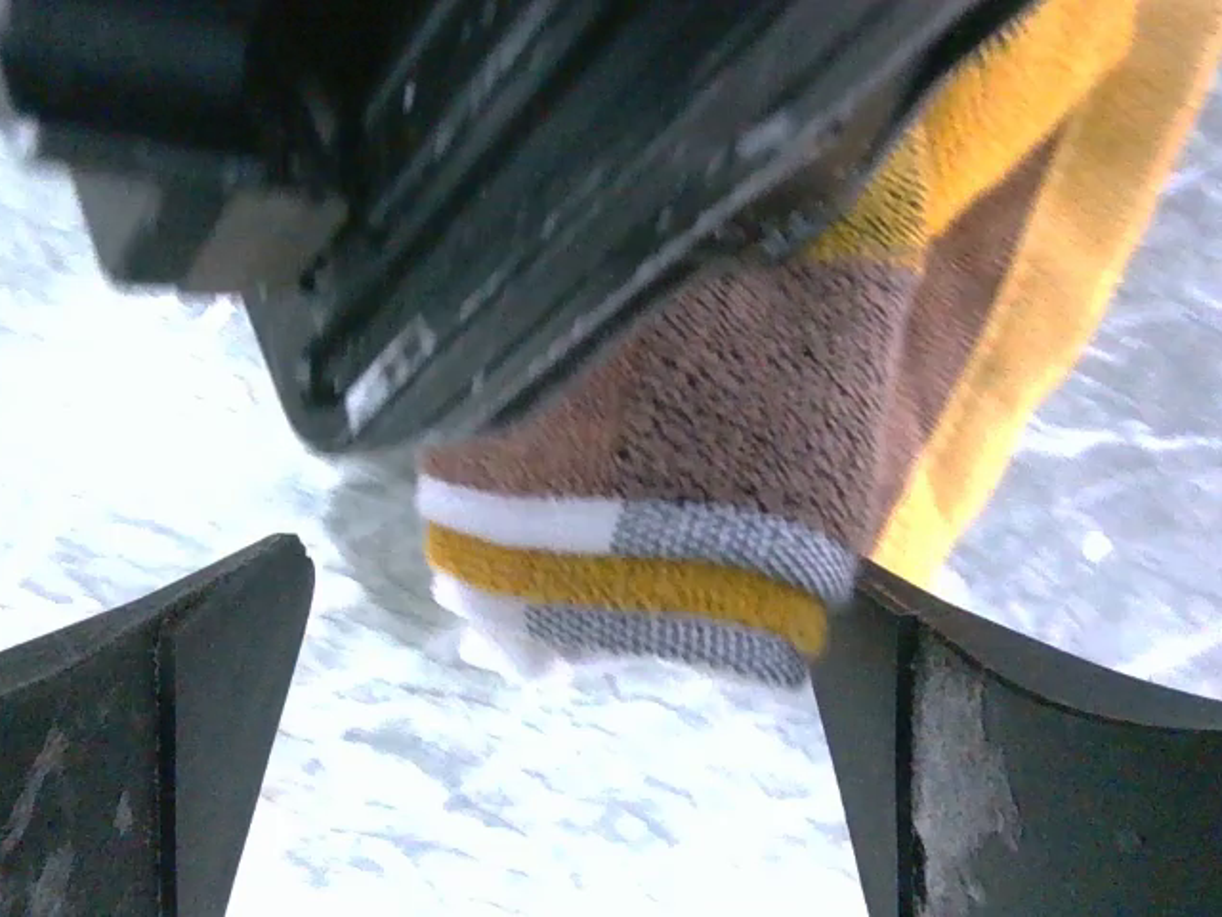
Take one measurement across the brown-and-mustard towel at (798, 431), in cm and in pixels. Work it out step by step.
Actual size ≈ 12.2 cm
Edge pixels: (502, 648), (1177, 155)
Size in the image = √((1177 − 502)² + (648 − 155)²) = 836 px
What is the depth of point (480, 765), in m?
0.18
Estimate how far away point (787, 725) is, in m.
0.18
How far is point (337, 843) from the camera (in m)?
0.18
